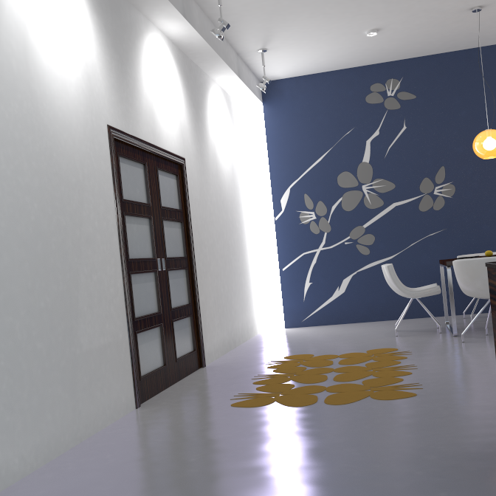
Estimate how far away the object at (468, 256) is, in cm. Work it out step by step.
Edges: (456, 257), (482, 255)
Actual size ≈ 28.7 cm
Size in pixels = sqrt((482 - 456)^2 + (257 - 255)^2) = 26 px
Focal length ≈ 650 px
Depth = focal length * actual size / size in pixels = 650 * 28.7 / 26 = 717.5 cm
